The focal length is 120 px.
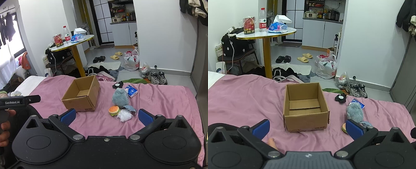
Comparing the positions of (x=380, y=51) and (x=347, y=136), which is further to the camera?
(x=380, y=51)

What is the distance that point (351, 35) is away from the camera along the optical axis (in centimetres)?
127.0

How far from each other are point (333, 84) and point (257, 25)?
1.171 metres

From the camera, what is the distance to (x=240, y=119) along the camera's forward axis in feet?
1.405

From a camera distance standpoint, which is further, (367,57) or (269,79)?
(367,57)

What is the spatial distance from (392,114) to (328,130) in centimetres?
38.6

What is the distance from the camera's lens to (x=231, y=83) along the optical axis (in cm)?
62.6

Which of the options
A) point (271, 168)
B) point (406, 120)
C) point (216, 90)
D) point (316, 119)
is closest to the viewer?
point (271, 168)

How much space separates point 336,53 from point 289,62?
83.1cm

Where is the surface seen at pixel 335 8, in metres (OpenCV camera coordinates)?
(0.598, -1.907, 2.400)

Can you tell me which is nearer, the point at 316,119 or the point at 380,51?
the point at 316,119

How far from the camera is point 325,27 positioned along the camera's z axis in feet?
7.707

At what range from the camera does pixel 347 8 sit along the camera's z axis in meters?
1.111

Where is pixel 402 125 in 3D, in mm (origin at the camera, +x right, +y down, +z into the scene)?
(487, 205, 445)

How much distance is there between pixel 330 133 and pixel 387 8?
4.921ft

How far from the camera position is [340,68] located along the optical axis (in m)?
1.539

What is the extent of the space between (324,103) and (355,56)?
1179 millimetres

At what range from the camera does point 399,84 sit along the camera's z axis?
1284 mm

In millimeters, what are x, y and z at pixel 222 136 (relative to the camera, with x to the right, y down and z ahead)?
(-74, 42, 67)

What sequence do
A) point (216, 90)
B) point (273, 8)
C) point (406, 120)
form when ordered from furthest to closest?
1. point (273, 8)
2. point (216, 90)
3. point (406, 120)

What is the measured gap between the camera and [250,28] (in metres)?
0.789

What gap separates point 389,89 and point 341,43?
1019mm

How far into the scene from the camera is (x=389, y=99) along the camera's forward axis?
4.618ft
